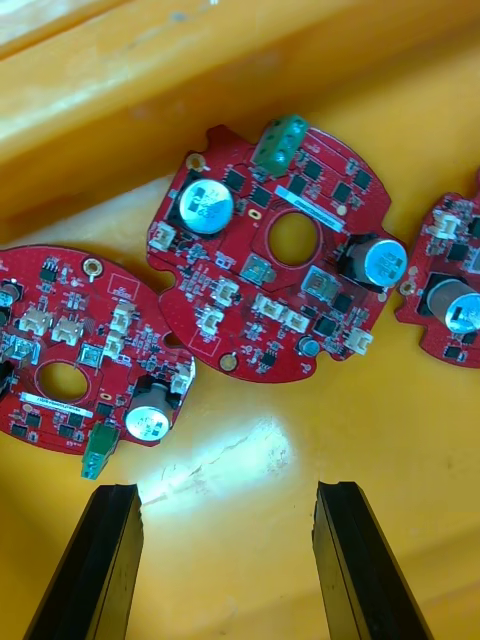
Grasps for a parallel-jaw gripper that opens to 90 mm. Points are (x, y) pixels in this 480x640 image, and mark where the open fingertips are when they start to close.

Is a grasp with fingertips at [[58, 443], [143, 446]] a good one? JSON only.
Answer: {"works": true}

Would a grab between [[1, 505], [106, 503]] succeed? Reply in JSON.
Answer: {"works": false, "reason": "misses"}

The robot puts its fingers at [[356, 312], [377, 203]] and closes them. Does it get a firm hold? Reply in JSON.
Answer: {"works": true}

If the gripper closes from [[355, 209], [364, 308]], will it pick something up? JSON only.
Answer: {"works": true}

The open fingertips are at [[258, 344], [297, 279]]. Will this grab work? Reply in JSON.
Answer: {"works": true}

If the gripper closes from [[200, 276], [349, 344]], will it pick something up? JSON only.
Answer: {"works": false, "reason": "blocked"}

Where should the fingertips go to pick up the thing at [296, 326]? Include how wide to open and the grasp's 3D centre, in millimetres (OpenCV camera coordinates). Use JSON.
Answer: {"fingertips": [[260, 346], [298, 277]], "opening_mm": 28, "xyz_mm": [17, 1, 142]}

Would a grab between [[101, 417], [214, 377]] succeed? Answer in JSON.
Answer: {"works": true}

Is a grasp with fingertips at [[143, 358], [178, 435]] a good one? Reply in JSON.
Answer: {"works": true}

